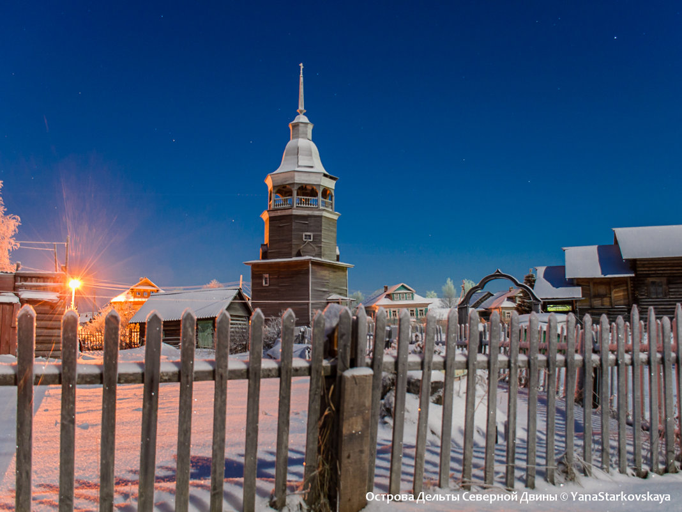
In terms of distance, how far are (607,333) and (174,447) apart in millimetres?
4822

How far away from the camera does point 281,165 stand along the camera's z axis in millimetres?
36750

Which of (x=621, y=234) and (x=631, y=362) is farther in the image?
(x=621, y=234)

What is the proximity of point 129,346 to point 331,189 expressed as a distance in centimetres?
1934

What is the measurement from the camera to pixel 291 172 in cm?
3538

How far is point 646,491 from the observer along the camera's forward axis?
4.12 metres

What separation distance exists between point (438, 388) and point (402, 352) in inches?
149

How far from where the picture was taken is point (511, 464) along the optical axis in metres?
3.96

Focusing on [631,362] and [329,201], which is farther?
[329,201]

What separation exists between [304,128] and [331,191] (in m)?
6.13

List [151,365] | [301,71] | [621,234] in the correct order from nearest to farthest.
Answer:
[151,365] < [621,234] < [301,71]

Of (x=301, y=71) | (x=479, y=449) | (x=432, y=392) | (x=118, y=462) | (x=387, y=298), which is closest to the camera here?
(x=118, y=462)

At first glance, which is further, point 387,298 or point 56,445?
point 387,298

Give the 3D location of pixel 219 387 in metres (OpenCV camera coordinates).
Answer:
(-0.80, 0.87, 2.98)

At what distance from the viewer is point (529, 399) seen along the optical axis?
13.5 ft

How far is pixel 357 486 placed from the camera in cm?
333

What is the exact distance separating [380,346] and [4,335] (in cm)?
1665

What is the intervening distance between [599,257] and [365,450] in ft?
117

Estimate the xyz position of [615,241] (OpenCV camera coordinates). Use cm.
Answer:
(2116, -113, 3488)

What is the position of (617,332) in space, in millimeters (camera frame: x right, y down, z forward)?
(2993, 829, 4887)

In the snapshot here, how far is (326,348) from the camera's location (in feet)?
11.5

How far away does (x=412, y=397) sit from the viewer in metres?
7.15

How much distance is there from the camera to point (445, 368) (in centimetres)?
377
